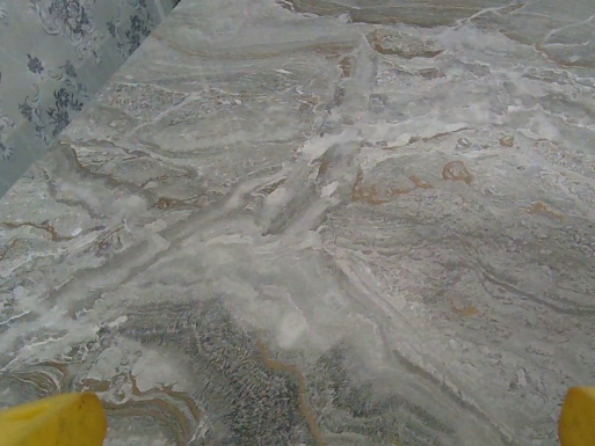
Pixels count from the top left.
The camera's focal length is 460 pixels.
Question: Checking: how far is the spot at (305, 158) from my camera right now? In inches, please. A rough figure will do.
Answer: 9 in

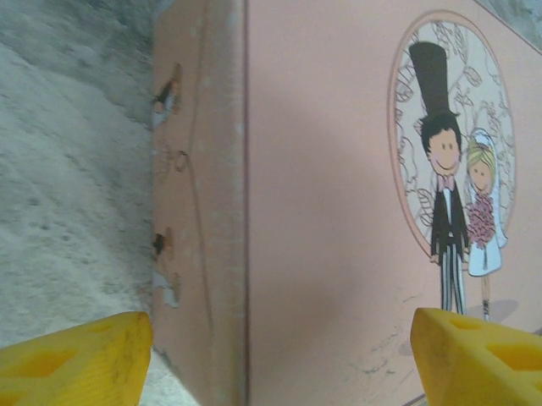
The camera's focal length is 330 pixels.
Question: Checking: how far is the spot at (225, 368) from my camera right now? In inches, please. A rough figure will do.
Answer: 3 in

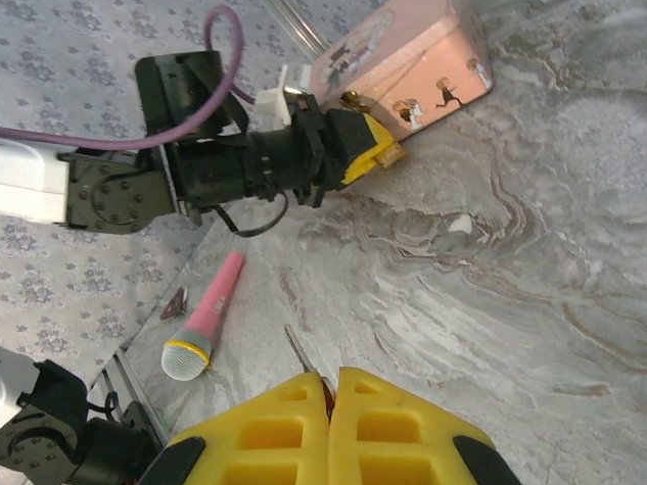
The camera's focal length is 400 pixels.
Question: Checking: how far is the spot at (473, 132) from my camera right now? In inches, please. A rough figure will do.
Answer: 15 in

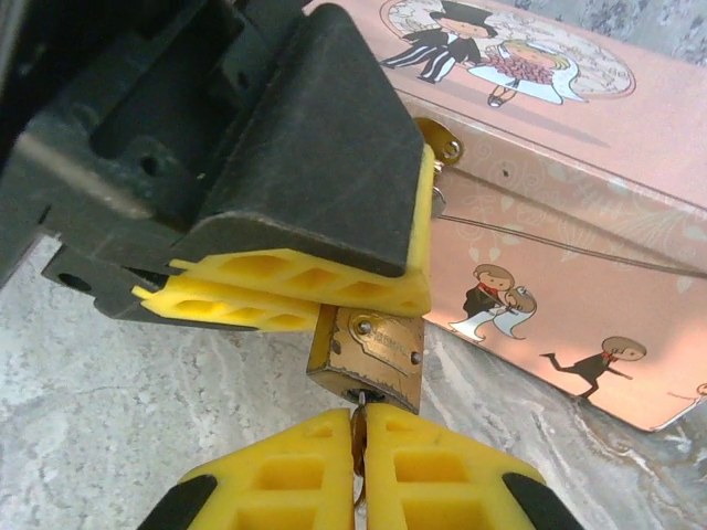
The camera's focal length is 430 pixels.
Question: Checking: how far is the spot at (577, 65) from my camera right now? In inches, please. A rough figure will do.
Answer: 7 in

